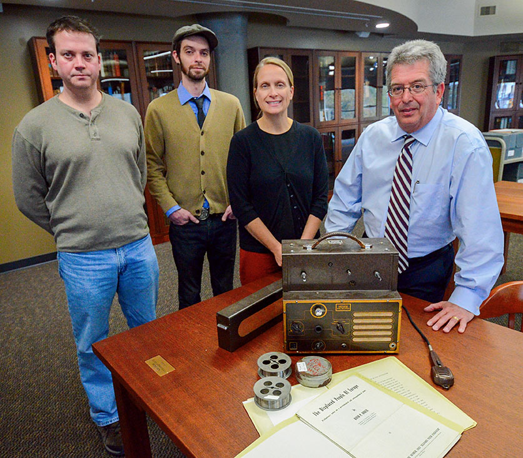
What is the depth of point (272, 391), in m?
0.89
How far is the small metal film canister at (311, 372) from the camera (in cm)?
94.9
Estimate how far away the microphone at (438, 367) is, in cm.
93.1
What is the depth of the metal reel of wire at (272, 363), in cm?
99.1
